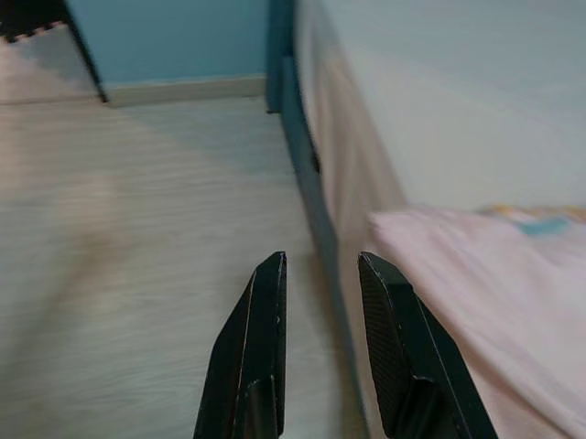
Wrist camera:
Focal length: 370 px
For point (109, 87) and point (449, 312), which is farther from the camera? point (109, 87)
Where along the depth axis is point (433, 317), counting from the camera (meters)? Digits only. 0.08
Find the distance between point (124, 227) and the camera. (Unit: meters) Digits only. 0.86
